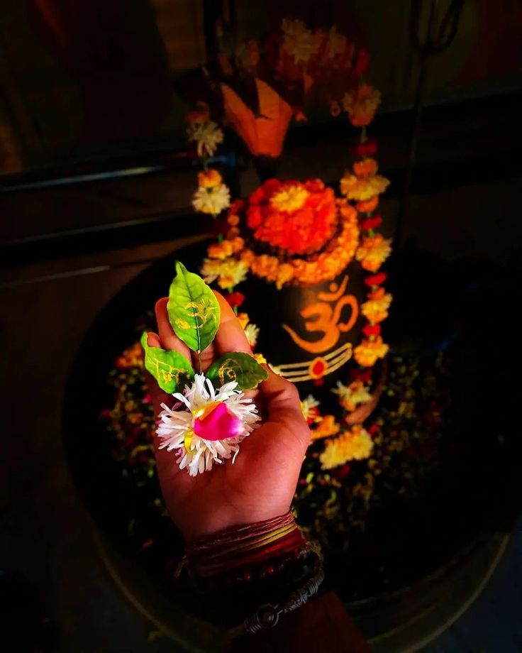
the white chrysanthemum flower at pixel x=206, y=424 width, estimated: 5.2 cm
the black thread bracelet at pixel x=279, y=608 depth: 40.2 cm
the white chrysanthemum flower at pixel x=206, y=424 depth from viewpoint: 39.2 cm
